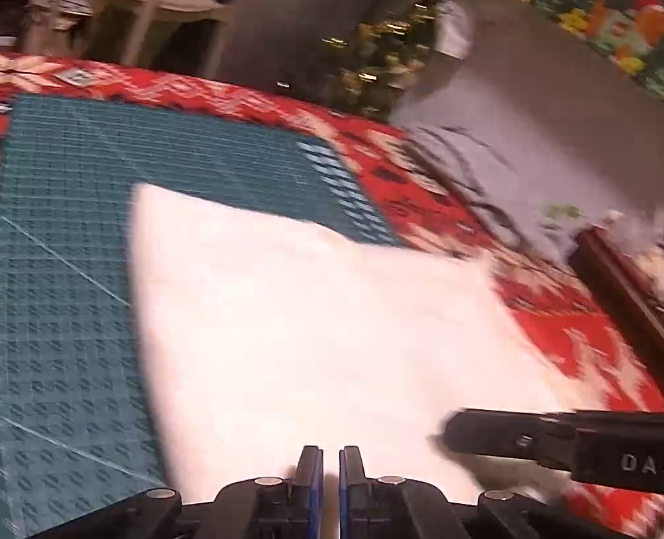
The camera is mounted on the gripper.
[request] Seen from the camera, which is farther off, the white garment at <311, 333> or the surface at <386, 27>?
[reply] The surface at <386, 27>.
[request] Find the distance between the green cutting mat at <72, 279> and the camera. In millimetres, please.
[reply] 214 millimetres.
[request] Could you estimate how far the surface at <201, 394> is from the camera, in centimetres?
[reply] 17.6 centimetres.
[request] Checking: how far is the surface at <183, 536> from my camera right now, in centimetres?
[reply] 7.9 centimetres.
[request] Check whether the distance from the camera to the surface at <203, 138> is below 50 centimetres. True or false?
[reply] True.
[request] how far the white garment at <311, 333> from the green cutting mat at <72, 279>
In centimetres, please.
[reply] 11.9 centimetres.
